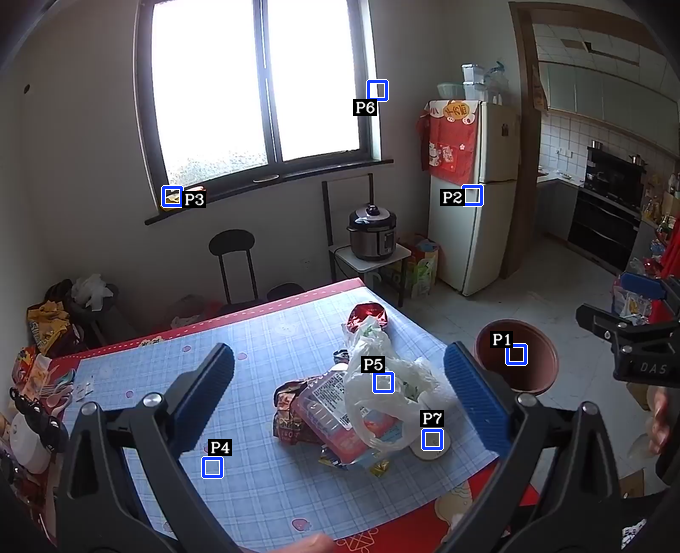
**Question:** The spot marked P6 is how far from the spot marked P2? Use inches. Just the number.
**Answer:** 36.0

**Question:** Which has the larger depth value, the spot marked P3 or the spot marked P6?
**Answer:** spot marked P6

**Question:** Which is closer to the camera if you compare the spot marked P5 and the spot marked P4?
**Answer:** spot marked P5

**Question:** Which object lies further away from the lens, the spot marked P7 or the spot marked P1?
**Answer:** spot marked P1

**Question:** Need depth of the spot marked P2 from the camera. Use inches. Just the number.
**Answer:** 56.9

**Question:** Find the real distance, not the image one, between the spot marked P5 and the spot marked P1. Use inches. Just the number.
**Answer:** 24.1

